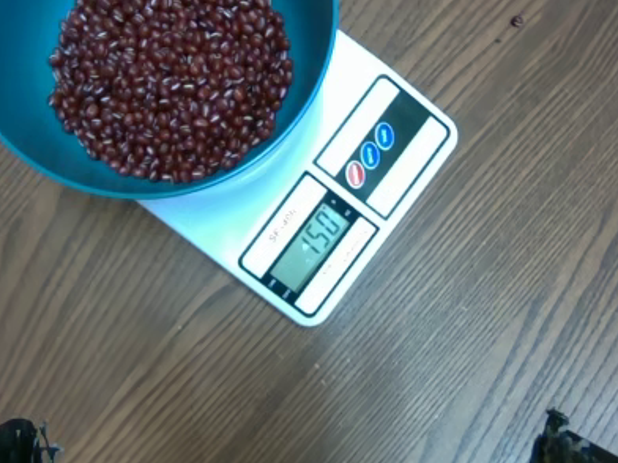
planar TCP move to the blue bowl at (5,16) (cm; count right and up as positive) = (-13.9, 7.4)
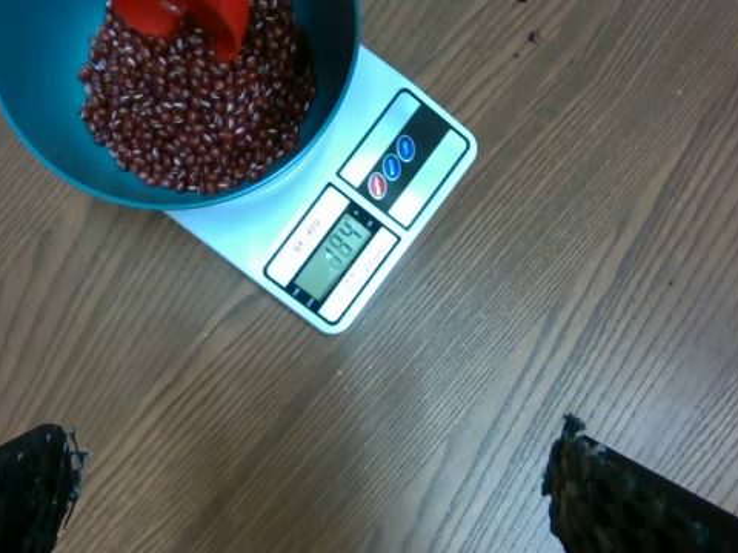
planar TCP move to the blue bowl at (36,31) (cm; positive means right and up) = (-13.9, 7.4)
